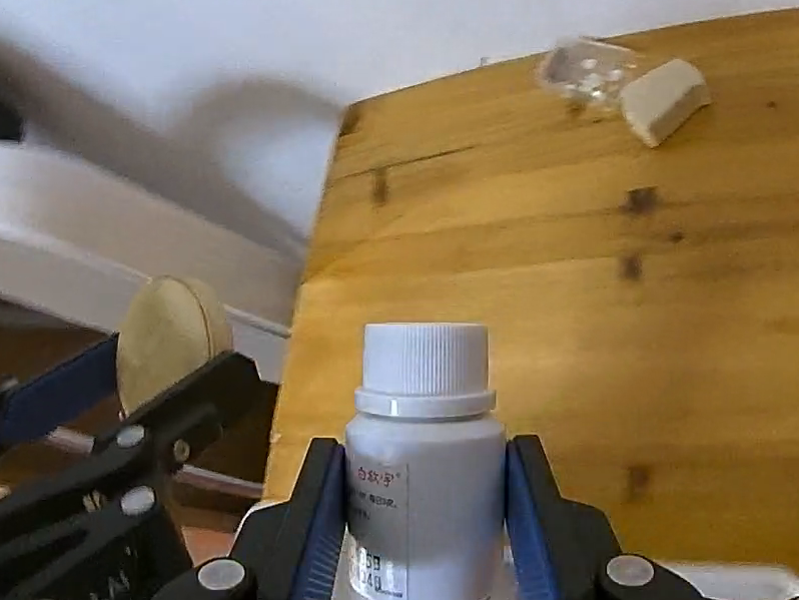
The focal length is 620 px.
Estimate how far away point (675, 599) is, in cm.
7.1
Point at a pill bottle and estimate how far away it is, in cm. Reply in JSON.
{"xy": [425, 461], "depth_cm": 10.4}
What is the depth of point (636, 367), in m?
0.349
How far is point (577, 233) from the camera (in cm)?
40.5
